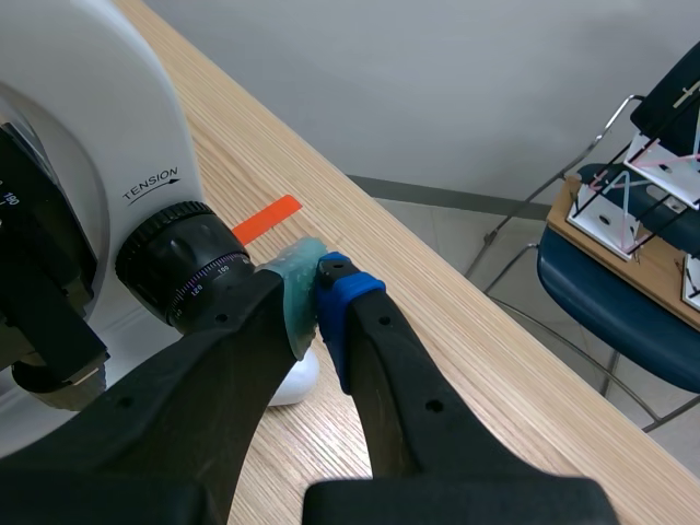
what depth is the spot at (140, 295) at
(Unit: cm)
20.0 cm or so.

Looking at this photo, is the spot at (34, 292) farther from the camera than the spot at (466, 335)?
Nope.

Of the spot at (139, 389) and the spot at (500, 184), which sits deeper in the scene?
The spot at (500, 184) is the farther one.

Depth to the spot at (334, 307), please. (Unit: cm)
Maybe 10.9 cm.

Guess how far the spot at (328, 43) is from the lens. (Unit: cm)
The camera is 94.7 cm from the spot at (328, 43).

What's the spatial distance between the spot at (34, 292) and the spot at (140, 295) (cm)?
approx 7.0 cm

